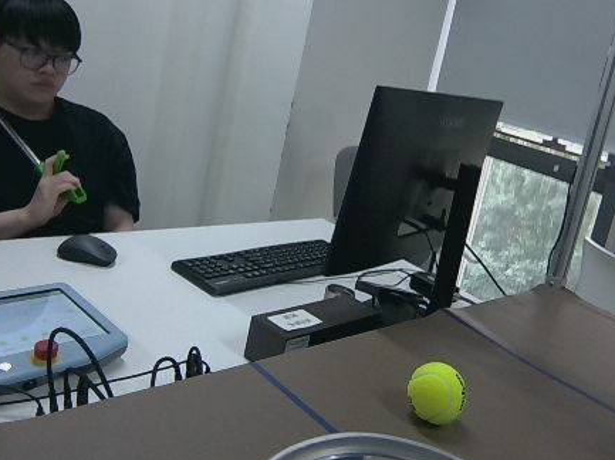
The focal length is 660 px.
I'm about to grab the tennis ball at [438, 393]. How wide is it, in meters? Approx. 0.064 meters.
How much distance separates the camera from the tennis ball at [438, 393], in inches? Approx. 29.2 inches.
